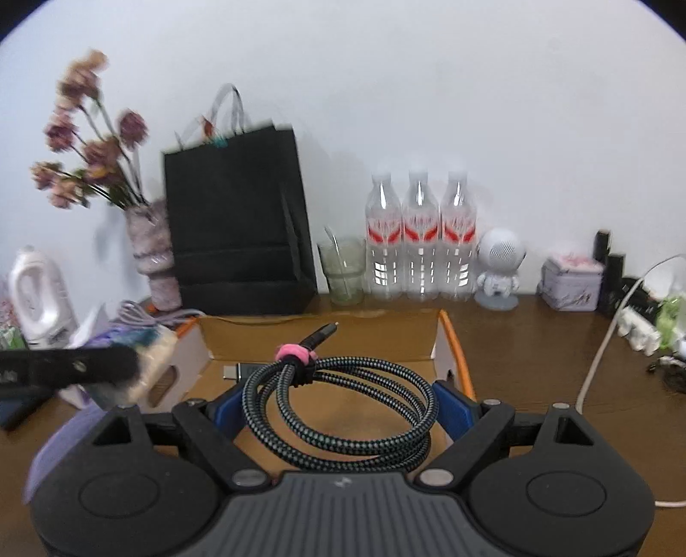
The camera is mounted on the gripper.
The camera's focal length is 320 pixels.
| the tin @ x=570, y=283 depth from viewpoint | 44.1 centimeters |
| point x=232, y=209 camera depth | 48.3 centimeters |
| which farther the open box @ x=449, y=342 vs point x=410, y=228 | point x=410, y=228 |
| lens-to-point x=233, y=312 distance | 55.5 centimeters |
| camera range to point x=563, y=381 | 31.2 centimeters |
| spatial distance the open box @ x=449, y=342 to the tin @ x=570, y=283 | 31.7 centimeters |
